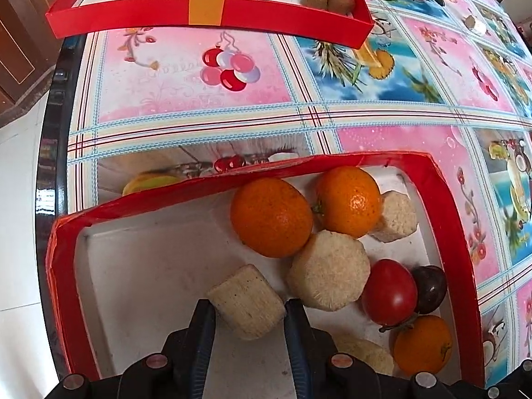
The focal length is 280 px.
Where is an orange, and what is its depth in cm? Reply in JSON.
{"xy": [271, 217], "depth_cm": 11.0}
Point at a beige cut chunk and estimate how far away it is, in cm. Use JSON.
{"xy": [245, 300], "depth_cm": 11.0}
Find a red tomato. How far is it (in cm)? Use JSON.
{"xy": [391, 294], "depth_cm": 11.7}
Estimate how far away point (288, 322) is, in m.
0.107
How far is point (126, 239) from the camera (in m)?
0.132
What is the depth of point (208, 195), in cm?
12.6
